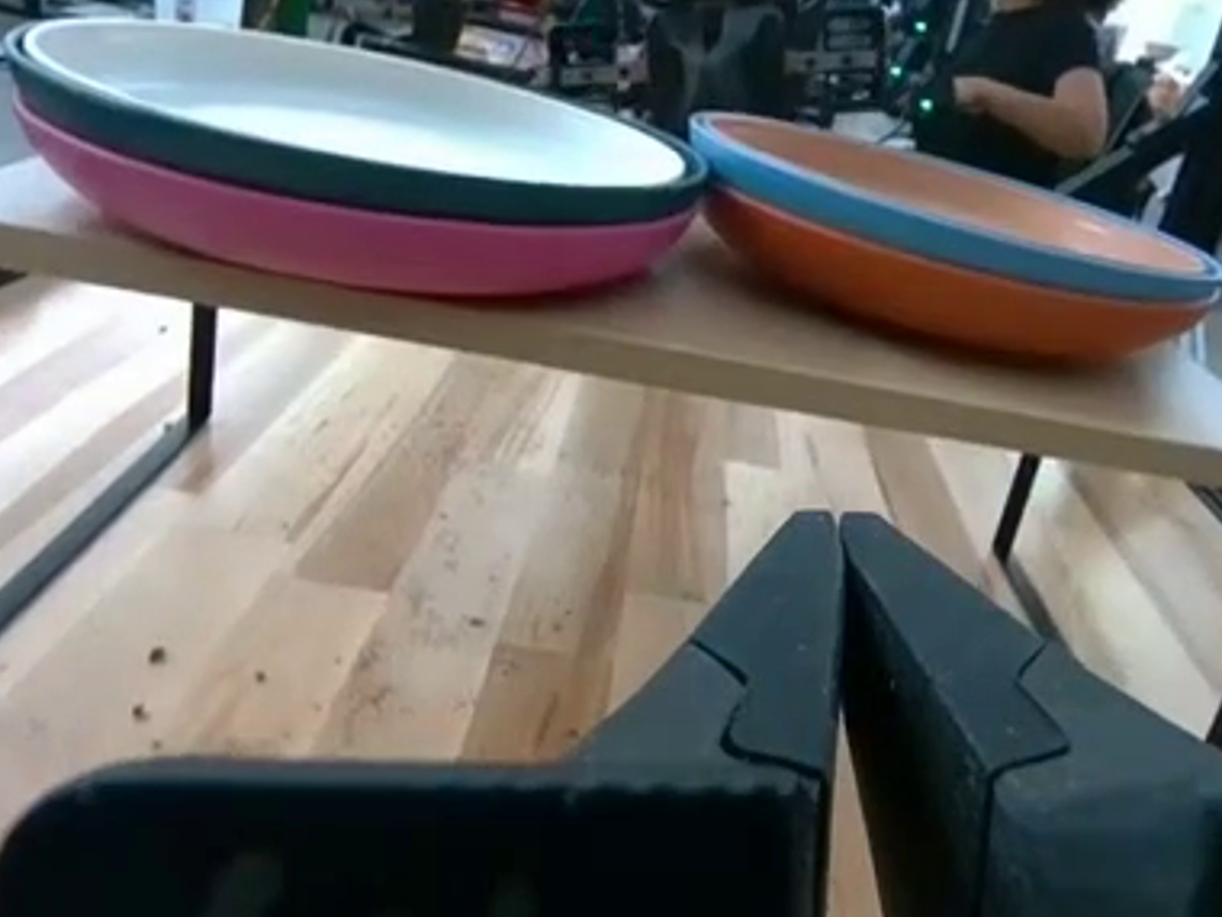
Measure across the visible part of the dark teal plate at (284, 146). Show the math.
Actual span ≈ 17.1 cm
Edge pixels: (12, 68), (699, 189)
Span in pixels = √((699 - 12)² + (189 - 68)²) = 698 px
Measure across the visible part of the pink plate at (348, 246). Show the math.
Actual span ≈ 14.7 cm
Edge pixels: (58, 176), (646, 266)
Span in pixels = √((646 - 58)² + (266 - 176)²) = 595 px
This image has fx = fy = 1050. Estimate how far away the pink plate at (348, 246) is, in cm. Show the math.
Distance = focal length · actual span / span in pixels = 1050 · 14.7 / 595 = 25.9 cm
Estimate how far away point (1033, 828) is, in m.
0.055
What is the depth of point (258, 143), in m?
0.228
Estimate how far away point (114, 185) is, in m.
0.241
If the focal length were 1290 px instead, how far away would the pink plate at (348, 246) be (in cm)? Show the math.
Distance = focal length · actual span / span in pixels = 1290 · 14.7 / 595 = 31.9 cm
